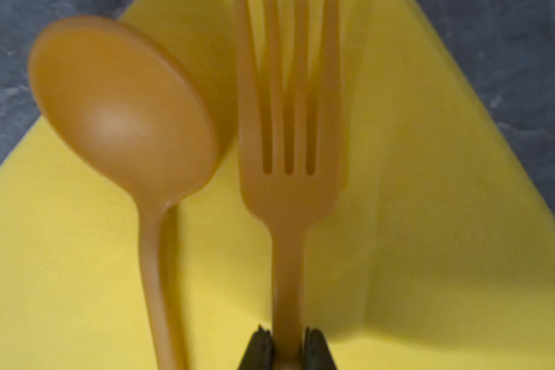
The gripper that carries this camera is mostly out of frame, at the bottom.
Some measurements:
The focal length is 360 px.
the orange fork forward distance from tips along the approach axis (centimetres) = 1
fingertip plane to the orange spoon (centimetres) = 1
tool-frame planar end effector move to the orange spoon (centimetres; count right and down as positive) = (-3, -6)
